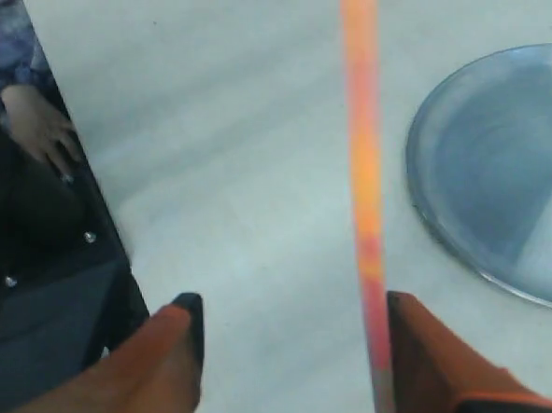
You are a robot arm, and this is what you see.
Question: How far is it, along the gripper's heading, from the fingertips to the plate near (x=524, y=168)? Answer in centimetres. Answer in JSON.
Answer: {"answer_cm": 28}

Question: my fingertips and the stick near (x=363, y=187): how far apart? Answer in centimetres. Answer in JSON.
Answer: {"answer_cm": 31}

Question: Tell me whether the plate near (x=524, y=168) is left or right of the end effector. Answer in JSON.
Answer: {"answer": "right"}

